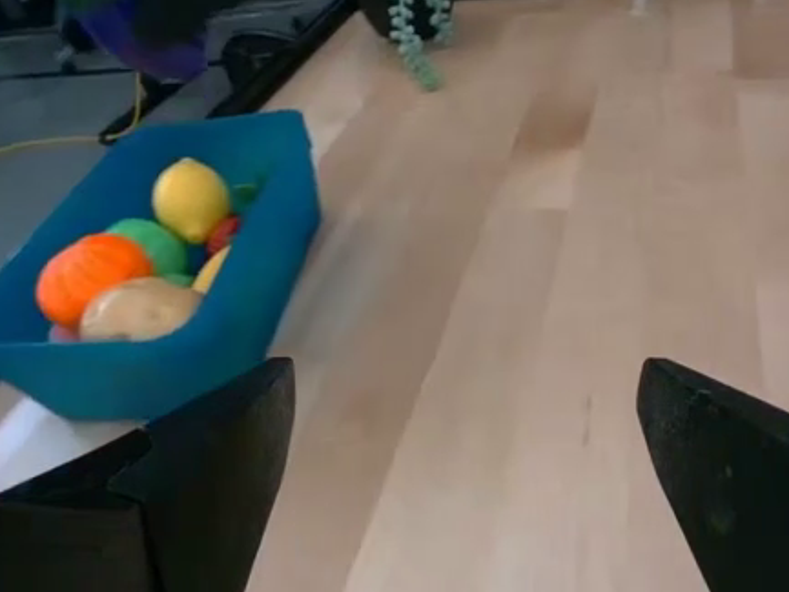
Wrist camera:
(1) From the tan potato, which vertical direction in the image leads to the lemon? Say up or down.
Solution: up
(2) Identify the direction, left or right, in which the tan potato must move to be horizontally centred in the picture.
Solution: right
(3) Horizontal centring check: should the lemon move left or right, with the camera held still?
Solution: right
